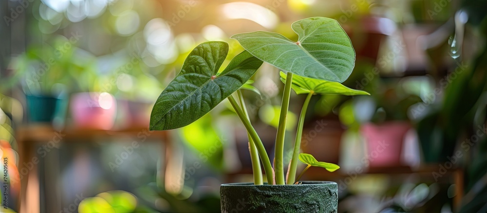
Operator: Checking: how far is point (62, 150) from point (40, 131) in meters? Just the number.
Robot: 0.46
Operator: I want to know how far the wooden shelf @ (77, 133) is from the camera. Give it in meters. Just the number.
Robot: 1.97
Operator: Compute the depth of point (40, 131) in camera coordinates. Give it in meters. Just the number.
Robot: 1.94
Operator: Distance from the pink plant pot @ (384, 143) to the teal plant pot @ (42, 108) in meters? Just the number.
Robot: 1.04
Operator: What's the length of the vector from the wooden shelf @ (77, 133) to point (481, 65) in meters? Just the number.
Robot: 1.21
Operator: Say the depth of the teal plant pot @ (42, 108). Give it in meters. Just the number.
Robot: 1.94
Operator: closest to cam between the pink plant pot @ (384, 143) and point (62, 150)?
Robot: pink plant pot @ (384, 143)
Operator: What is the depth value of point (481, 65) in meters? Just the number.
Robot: 1.61
